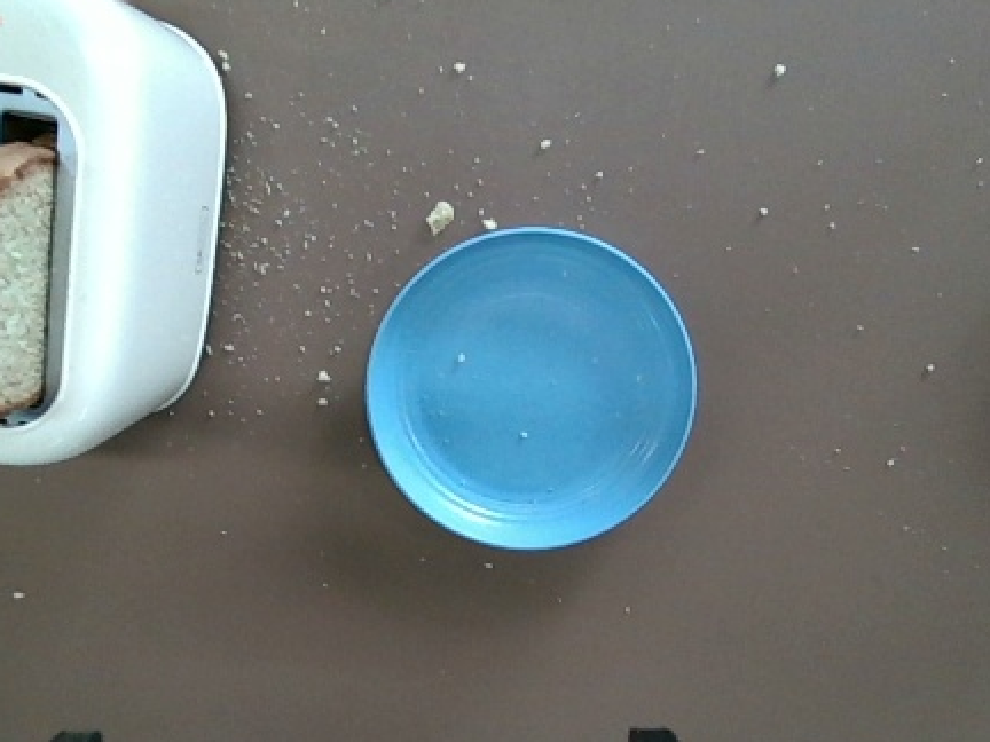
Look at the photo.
For the blue plate seen at (532, 374), the width is 19.5 cm.
From the viewpoint of this photo, the blue plate seen at (532, 374) is 54.8 cm away.
